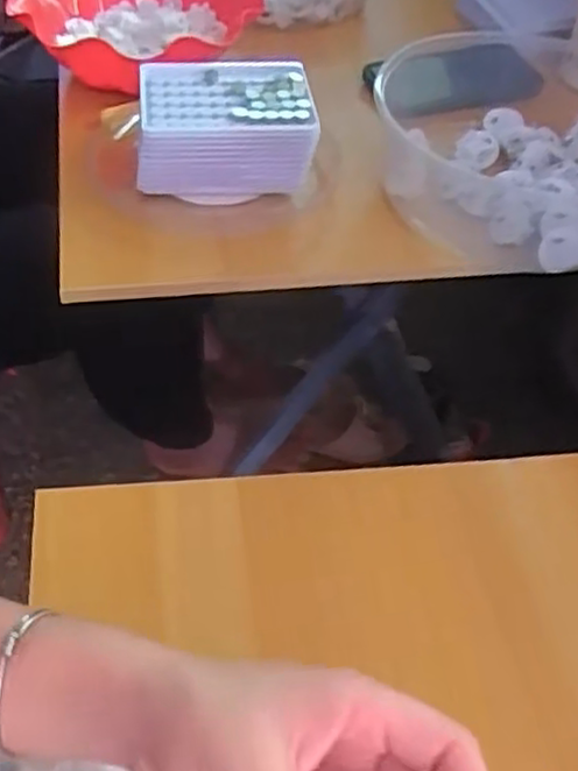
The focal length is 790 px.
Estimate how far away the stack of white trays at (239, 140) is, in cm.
61.0
